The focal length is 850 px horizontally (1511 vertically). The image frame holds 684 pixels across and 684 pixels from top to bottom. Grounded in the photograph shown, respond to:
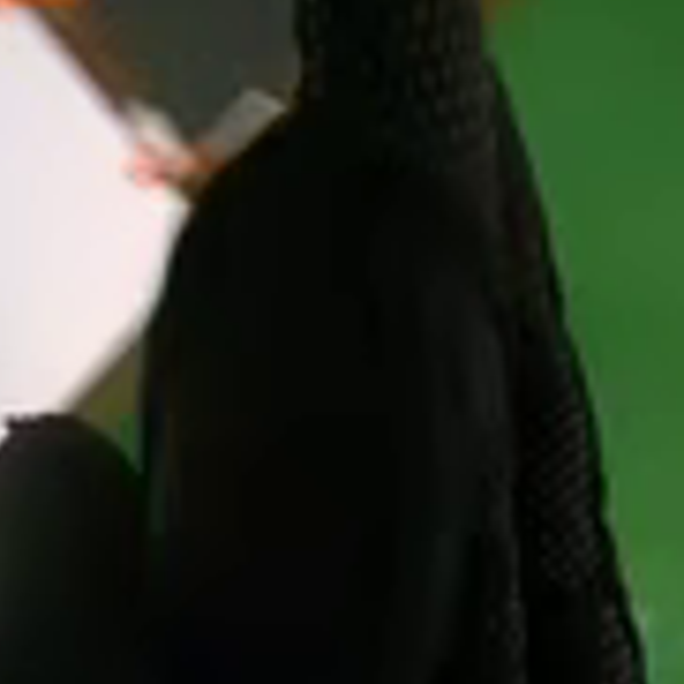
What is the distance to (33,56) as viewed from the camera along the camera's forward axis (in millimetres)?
225

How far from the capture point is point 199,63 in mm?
283

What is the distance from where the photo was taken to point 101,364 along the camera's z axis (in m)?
0.398

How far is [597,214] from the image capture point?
1.034 metres

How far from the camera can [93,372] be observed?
1.311 feet

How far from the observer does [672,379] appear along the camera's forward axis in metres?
1.019

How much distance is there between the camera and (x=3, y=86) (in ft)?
0.733

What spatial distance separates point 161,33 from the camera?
25.8cm

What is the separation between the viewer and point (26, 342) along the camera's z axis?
0.329m
